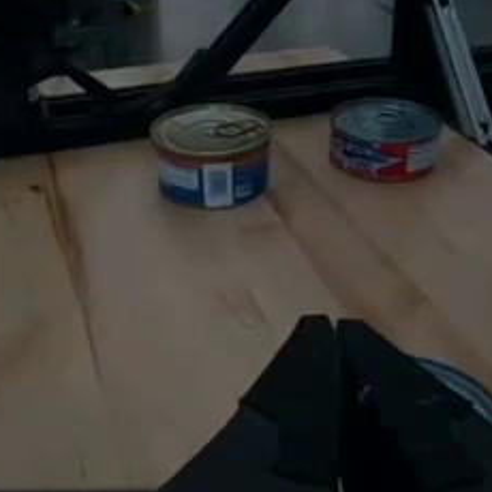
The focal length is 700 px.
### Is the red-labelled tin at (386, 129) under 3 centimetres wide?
No.

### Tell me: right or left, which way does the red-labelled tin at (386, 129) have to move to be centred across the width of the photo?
Left.

